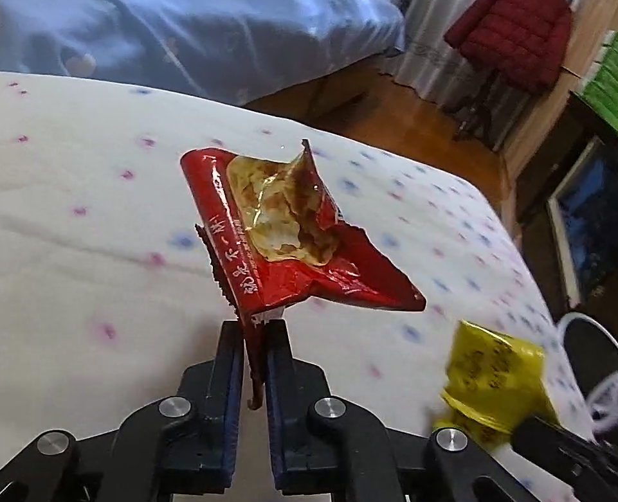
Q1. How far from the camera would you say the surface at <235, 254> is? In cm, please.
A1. roughly 10.5 cm

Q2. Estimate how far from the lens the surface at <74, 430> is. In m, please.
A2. roughly 0.116 m

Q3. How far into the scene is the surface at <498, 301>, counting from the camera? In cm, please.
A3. roughly 27.4 cm

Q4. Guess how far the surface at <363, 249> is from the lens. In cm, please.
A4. roughly 12.1 cm

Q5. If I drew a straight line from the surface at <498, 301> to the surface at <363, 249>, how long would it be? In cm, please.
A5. roughly 20.3 cm

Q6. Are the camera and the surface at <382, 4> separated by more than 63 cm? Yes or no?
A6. yes

